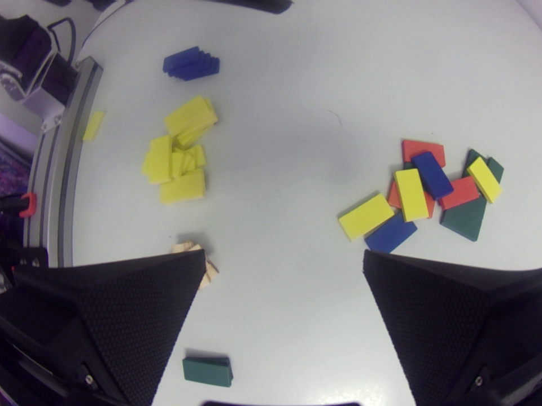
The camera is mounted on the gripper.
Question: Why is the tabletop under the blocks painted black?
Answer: It isn't black; it's white.

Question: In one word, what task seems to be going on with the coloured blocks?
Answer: Sorting

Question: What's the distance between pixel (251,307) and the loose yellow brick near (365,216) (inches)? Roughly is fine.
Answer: approx. 5 in

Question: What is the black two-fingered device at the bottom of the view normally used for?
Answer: It is used to grasp and pick up objects.

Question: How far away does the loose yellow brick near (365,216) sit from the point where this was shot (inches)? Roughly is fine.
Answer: approx. 8 in

